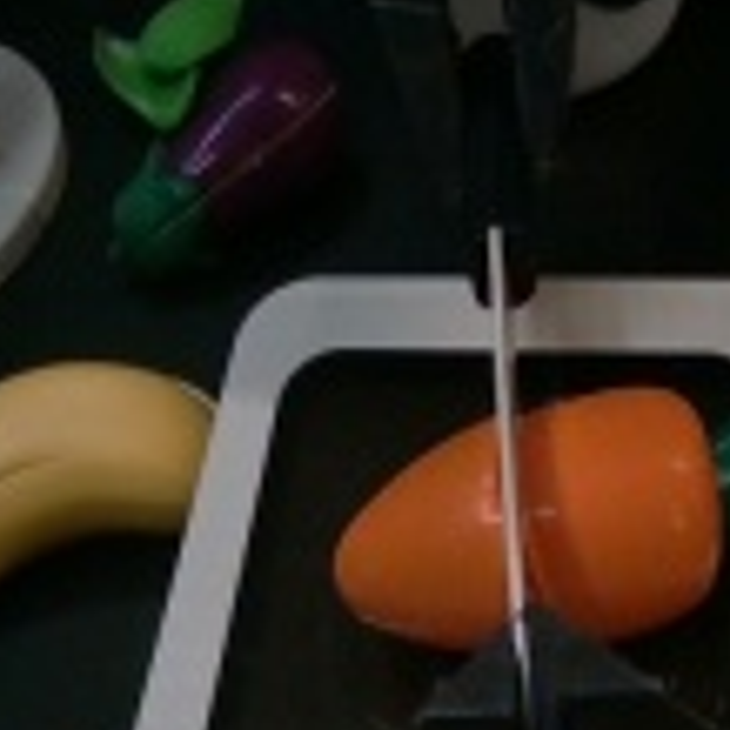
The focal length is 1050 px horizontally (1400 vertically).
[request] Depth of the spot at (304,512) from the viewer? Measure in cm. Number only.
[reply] 25.4
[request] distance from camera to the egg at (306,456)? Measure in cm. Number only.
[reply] Egg not visible
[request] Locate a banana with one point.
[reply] (36,472)
